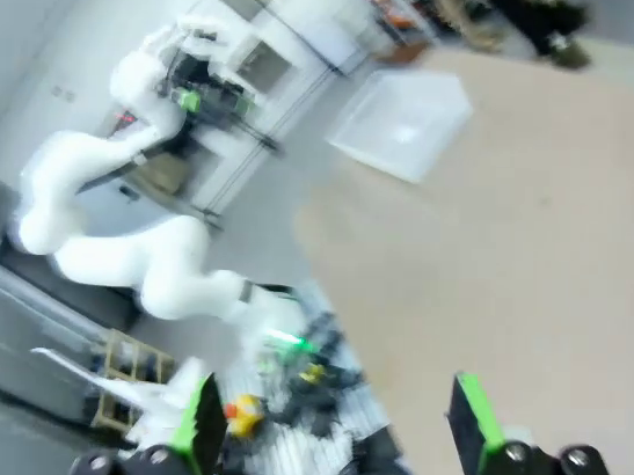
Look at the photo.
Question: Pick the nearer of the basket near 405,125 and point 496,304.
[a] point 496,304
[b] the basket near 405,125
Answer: a

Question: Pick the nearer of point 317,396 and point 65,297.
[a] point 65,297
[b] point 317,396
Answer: b

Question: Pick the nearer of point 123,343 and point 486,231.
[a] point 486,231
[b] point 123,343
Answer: a

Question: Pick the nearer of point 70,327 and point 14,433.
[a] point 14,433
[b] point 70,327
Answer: a

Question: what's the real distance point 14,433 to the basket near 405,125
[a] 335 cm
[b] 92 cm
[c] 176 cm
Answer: a

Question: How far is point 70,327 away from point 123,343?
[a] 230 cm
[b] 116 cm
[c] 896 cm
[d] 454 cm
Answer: b

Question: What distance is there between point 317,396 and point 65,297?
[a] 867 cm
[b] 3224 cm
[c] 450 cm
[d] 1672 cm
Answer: c

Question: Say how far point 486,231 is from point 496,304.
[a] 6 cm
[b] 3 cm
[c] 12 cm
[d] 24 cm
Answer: c

